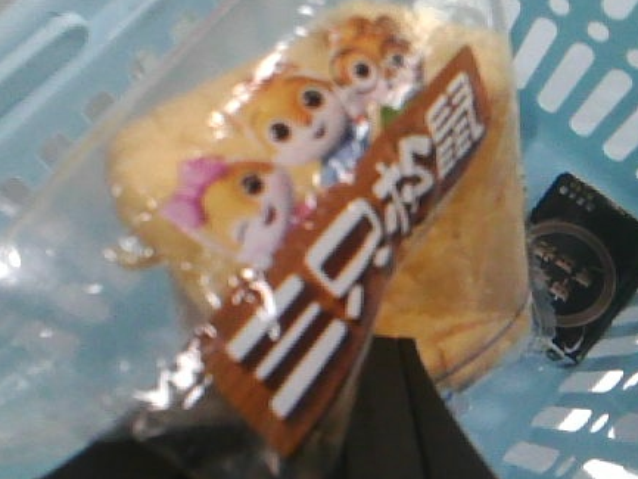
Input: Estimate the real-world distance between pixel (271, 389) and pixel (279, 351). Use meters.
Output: 0.005m
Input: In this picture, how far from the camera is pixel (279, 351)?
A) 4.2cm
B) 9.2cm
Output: B
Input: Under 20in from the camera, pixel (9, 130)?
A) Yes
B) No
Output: A
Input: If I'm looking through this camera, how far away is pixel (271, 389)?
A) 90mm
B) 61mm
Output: A
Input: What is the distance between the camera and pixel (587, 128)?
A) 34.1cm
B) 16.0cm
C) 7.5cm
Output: A
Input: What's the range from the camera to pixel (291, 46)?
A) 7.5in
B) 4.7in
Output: B
